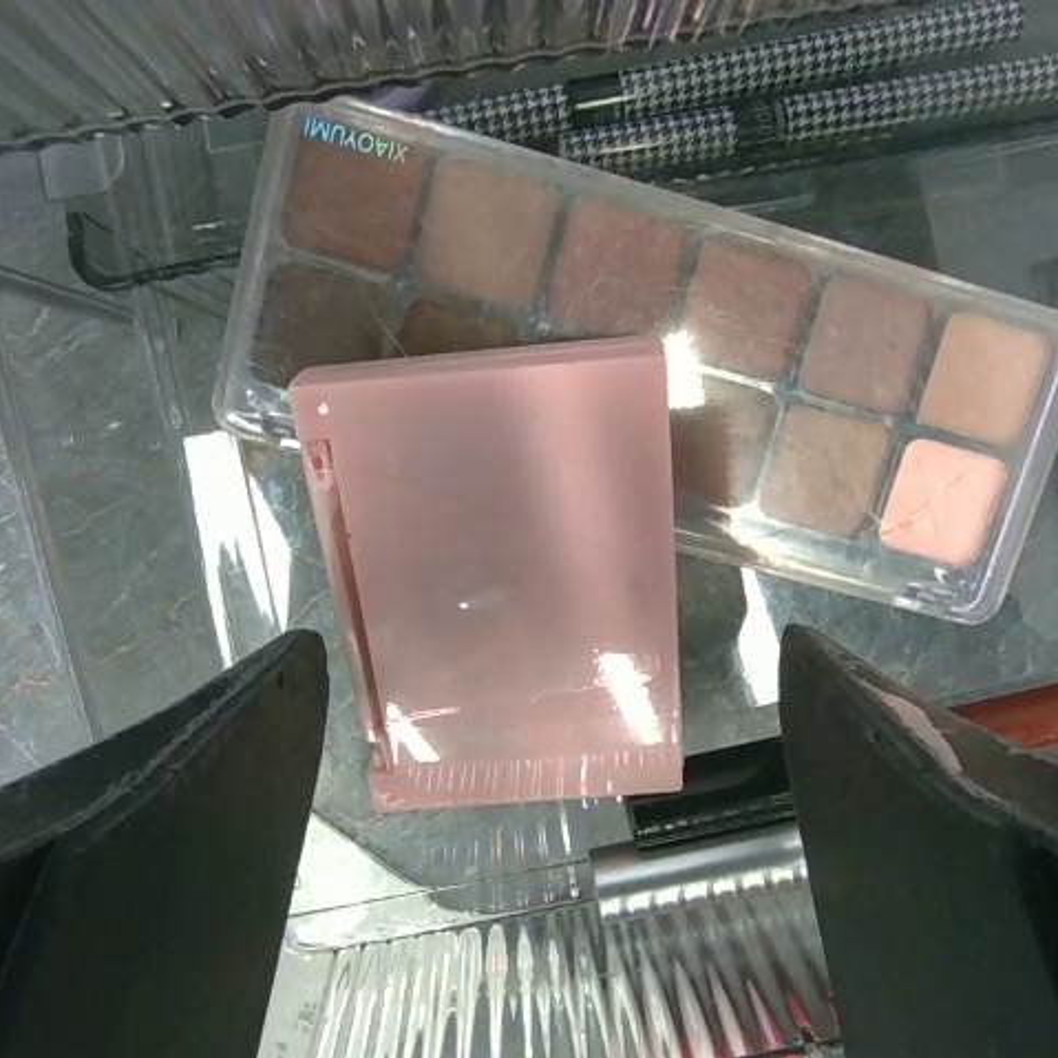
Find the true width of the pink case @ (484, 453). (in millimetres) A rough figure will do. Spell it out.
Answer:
Forty-seven millimetres
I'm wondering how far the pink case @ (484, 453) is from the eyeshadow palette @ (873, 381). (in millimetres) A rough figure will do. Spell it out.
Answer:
Sixty-six millimetres
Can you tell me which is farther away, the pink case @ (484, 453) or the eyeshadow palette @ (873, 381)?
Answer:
The eyeshadow palette
